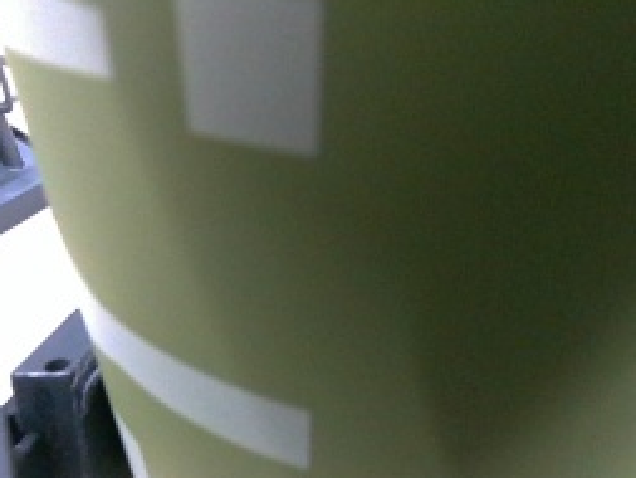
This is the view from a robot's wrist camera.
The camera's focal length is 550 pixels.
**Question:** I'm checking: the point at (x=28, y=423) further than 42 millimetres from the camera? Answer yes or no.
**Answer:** Yes

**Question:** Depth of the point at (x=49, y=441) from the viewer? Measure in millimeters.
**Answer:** 71 millimetres

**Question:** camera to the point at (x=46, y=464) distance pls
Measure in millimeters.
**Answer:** 70 millimetres

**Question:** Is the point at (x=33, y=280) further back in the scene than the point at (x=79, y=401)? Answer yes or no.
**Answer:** Yes

